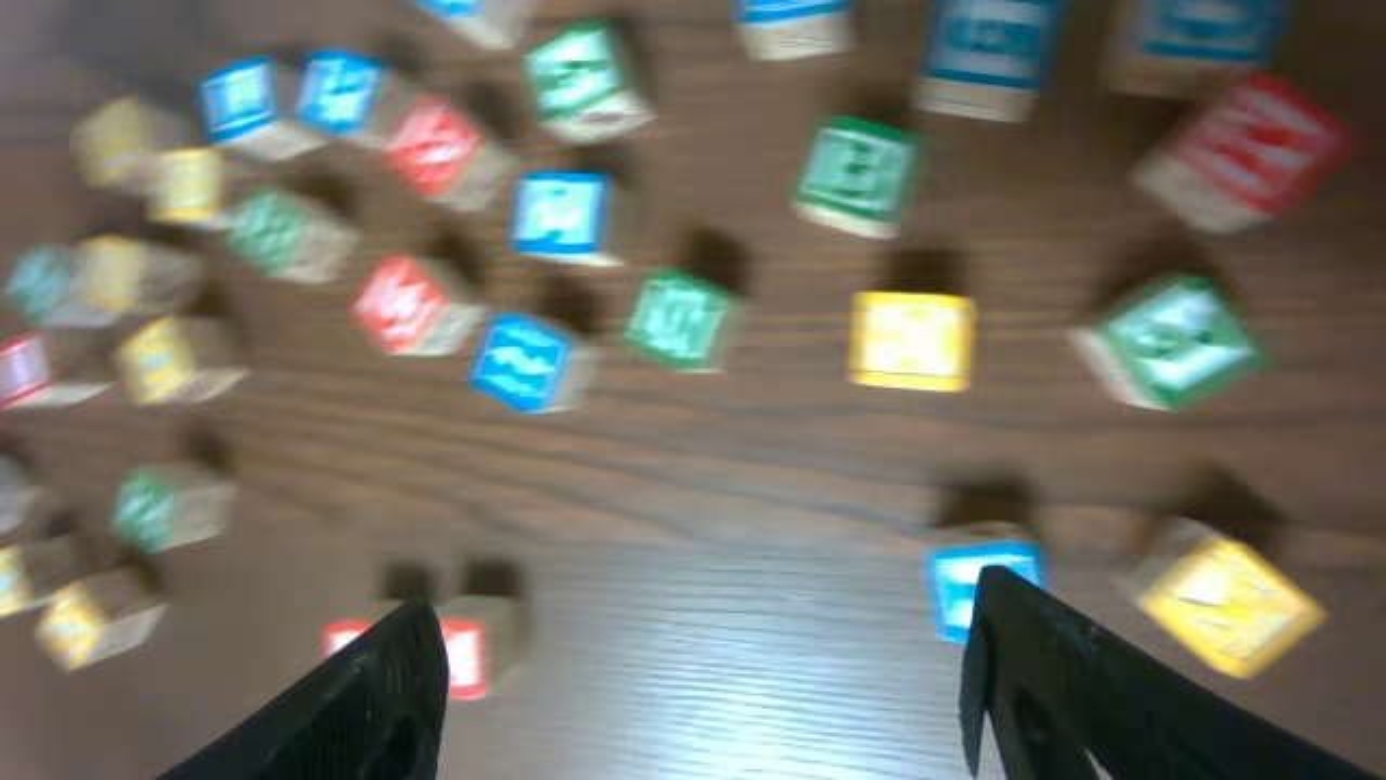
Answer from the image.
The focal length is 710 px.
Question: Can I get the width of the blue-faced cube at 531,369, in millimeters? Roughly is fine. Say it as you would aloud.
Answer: Forty-three millimetres.

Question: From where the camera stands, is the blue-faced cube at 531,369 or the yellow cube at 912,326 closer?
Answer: The yellow cube.

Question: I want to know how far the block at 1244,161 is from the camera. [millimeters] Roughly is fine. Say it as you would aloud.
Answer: One hundred ninety-eight millimetres.

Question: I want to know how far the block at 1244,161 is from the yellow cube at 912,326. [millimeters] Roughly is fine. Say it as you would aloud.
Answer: One hundred one millimetres.

